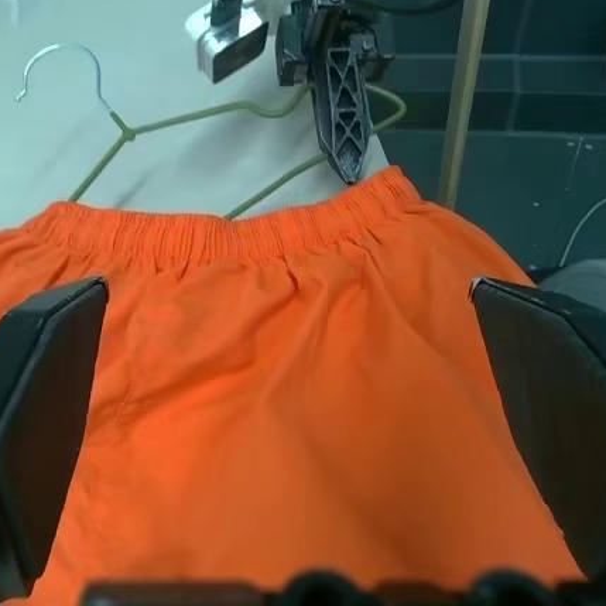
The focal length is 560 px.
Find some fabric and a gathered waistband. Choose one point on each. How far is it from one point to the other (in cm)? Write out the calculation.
Fabric: pixel (295, 408), depth ≈ 25.1 cm
Gathered waistband: pixel (167, 239), depth ≈ 32.3 cm
Difference across the image ≈ 10.4 cm
Depth difference = 32.3 - 25.1 = 7.2 cm
Straight-line distance = √(difference across the image² + depth difference²) = √(10.4² + 7.2²) = 12.6 cm
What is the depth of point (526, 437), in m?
0.09
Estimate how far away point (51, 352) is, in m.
0.08
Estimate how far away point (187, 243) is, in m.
0.32
